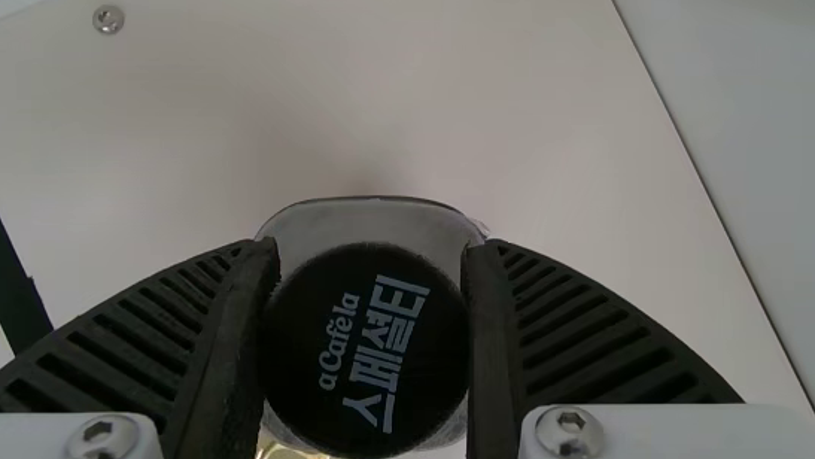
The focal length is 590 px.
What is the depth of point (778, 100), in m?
0.224
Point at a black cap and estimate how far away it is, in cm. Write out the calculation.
Location: (364, 349)
Edges: (363, 245), (363, 458)
Size in pixels = 458 − 245 = 213 px
True size ≈ 3.5 cm
Distance = focal length × true size ÷ size in pixels = 590 × 3.5 ÷ 213 = 9.7 cm
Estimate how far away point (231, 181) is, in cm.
26.7
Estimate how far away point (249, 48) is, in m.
0.273
